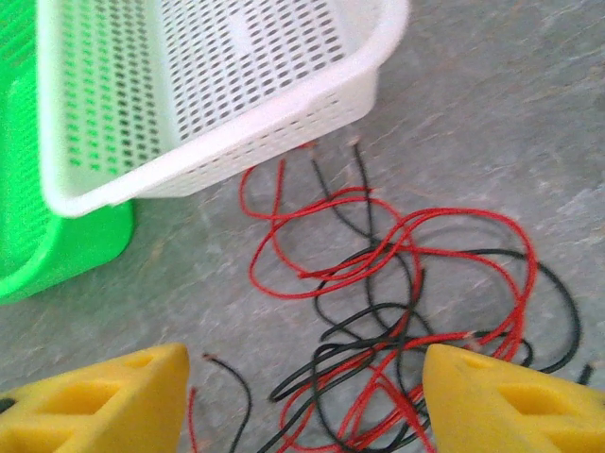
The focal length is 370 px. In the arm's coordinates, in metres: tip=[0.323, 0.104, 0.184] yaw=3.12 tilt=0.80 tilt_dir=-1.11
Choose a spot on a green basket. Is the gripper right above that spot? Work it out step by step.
Green basket: at (47, 249)
Spot straight below the gripper: (417, 331)
Error right in the image ≈ -0.233 m
Error up in the image ≈ 0.054 m
Image right, in the arm's axes = (cos(yaw), sin(yaw)) = (cos(3.12), sin(3.12)) = (-1.000, 0.022)
Image up, in the arm's axes = (-sin(yaw), cos(yaw)) = (-0.022, -1.000)
Move = error right × image right + error up × image up = -0.233 × (-1.000, 0.022) + 0.054 × (-0.022, -1.000) = (0.232, -0.059) m
Target = tip + move = (0.323, 0.104) + (0.232, -0.059) = (0.555, 0.045) m
Distance to move = √(0.232² + (-0.059)²) = 0.239 m
Lined up (within 0.02 m)? 0.239 ≥ 0.02, so no
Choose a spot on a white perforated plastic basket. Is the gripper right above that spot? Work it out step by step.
White perforated plastic basket: at (166, 96)
Spot straight below the gripper: (417, 331)
Error right in the image ≈ -0.226 m
Error up in the image ≈ 0.221 m
Image right, in the arm's axes = (cos(yaw), sin(yaw)) = (cos(3.12), sin(3.12)) = (-1.000, 0.022)
Image up, in the arm's axes = (-sin(yaw), cos(yaw)) = (-0.022, -1.000)
Move = error right × image right + error up × image up = -0.226 × (-1.000, 0.022) + 0.221 × (-0.022, -1.000) = (0.221, -0.226) m
Target = tip + move = (0.323, 0.104) + (0.221, -0.226) = (0.544, -0.122) m
Distance to move = √(0.221² + (-0.226)²) = 0.316 m
Lined up (within 0.02 m)? 0.316 ≥ 0.02, so no
